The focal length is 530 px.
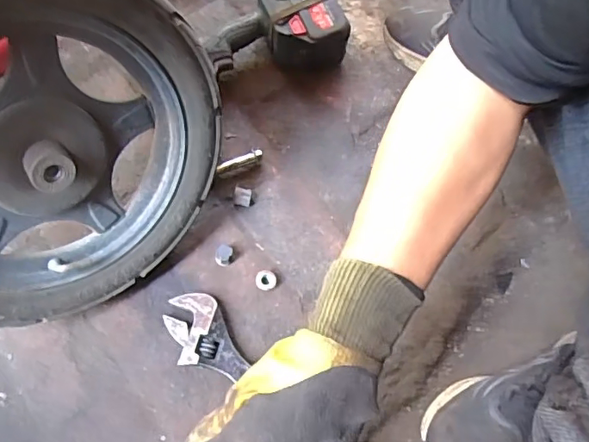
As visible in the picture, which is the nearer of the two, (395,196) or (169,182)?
(395,196)

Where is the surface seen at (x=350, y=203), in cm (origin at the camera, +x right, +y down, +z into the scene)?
(6.8, -2.3, 66.7)

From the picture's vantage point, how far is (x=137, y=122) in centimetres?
50.7

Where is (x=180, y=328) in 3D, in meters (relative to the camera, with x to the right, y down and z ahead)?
(-0.124, 0.115, 0.575)

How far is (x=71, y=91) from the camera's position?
1.474 ft

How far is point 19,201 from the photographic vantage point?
1.502 feet

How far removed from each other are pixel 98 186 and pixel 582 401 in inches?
16.53

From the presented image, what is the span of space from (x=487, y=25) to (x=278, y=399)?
254 millimetres

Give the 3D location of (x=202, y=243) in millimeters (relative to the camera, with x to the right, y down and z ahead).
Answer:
(-110, 26, 628)

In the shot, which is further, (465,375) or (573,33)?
(465,375)

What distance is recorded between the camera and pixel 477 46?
336mm

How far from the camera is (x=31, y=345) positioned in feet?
1.853

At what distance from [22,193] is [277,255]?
291 mm

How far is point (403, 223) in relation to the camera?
35.0 cm

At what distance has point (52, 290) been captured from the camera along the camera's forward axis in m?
0.519

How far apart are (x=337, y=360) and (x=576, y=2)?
231 millimetres

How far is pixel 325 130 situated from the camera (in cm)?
71.0

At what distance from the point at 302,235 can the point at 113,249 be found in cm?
22.3

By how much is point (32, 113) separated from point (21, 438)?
0.331 m

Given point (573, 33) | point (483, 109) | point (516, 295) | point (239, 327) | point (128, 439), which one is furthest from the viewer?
point (516, 295)

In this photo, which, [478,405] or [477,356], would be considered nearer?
[478,405]

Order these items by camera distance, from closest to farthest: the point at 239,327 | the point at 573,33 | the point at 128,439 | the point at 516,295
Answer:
the point at 573,33 < the point at 128,439 < the point at 239,327 < the point at 516,295

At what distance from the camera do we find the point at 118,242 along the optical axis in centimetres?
54.9
